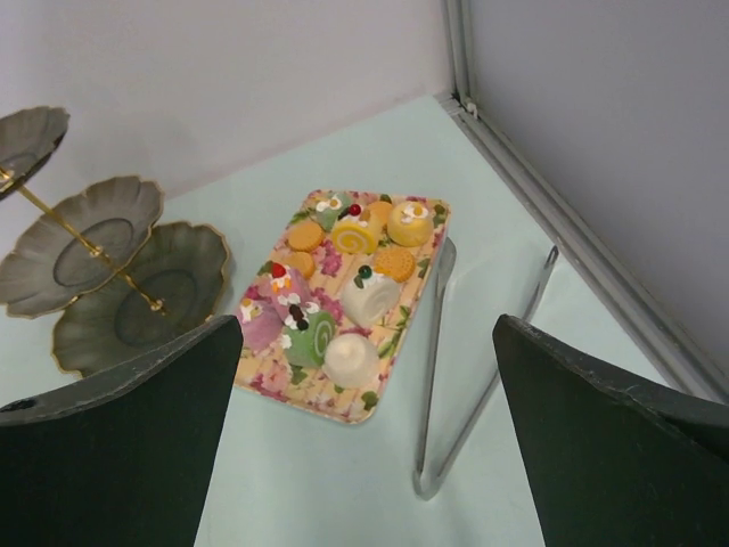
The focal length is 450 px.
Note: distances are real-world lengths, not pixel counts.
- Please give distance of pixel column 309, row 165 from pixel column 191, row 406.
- Just about 61.5 cm.
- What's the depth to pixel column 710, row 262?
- Estimated at 36.8 cm.
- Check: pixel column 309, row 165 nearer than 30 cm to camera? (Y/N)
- N
